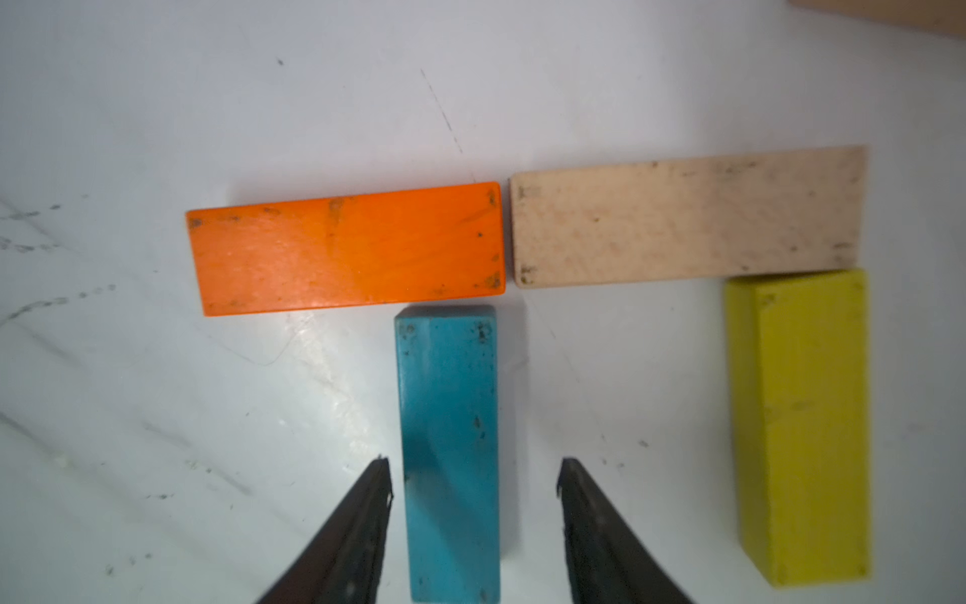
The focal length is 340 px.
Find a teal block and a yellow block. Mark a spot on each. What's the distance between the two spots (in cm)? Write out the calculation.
Teal block: pixel (450, 418), depth: about 9.5 cm
Yellow block: pixel (805, 418), depth: about 9.4 cm
Gap in the image plane: about 10.0 cm
Depth gap = 9.5 - 9.4 = 0.1 cm
Straight-line distance = sqrt(gap in the image plane^2 + depth gap^2) = sqrt(10.0^2 + 0.1^2) = 10.0 cm
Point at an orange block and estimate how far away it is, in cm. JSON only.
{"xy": [348, 249], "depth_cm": 8.9}
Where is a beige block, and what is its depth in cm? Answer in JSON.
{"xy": [685, 215], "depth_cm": 8.4}
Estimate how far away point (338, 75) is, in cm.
9.5
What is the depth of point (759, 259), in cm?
8.6
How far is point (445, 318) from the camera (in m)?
0.092
